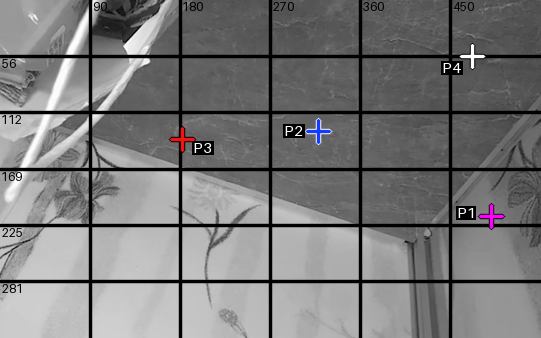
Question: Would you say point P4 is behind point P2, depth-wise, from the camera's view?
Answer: no

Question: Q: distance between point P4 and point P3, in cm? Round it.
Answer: approx. 36 cm

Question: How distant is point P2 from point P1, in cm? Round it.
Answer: approx. 22 cm

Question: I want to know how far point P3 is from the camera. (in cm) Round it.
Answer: approx. 60 cm

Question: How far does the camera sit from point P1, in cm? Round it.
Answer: approx. 58 cm

